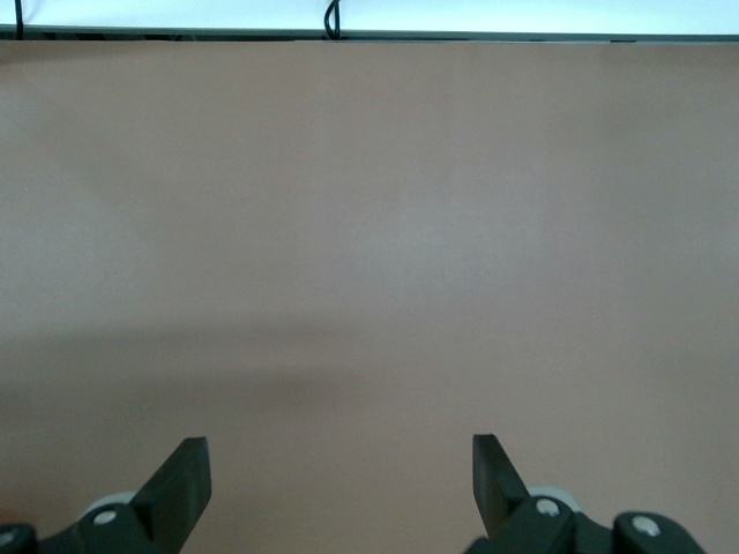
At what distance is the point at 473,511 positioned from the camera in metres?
0.624

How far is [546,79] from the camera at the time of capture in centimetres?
61.7

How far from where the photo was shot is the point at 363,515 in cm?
62.1

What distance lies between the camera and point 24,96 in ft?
1.976

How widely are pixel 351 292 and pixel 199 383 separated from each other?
245mm

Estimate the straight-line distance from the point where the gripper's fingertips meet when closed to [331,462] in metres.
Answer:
0.497

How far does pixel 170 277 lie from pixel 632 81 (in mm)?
697

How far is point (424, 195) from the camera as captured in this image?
61.5 centimetres

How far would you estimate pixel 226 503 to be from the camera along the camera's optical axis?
617mm

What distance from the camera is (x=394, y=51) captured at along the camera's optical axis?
612mm

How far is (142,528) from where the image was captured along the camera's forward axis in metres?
0.103

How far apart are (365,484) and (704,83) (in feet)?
2.416

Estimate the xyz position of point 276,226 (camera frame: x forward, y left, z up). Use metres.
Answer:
(0.612, 0.131, 0.071)

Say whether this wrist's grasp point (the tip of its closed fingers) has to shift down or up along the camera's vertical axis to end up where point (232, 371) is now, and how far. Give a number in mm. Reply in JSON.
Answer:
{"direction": "down", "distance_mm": 67}

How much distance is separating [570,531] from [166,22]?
0.719 m

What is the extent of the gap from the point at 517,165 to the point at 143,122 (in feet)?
1.697

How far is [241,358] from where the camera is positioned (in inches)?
24.16

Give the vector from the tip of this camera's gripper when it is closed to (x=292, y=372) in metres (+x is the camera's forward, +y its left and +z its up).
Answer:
(0.452, 0.099, -0.069)

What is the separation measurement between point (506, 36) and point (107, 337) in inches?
27.15

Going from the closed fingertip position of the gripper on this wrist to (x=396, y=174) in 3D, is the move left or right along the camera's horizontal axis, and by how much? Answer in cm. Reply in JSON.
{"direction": "right", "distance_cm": 4.4}

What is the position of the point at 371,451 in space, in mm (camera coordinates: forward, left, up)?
(620, 2, -241)

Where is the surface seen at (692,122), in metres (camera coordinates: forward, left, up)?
(0.622, -0.450, 0.219)
